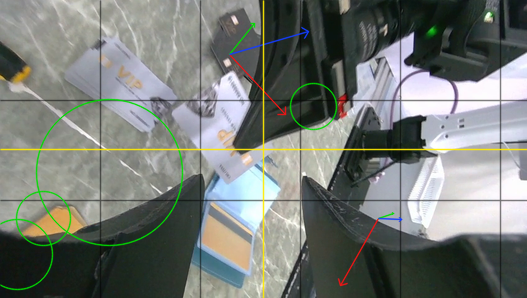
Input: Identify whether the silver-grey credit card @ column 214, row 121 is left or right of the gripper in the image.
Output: left
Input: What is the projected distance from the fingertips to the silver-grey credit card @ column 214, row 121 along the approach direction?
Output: 2.5 inches
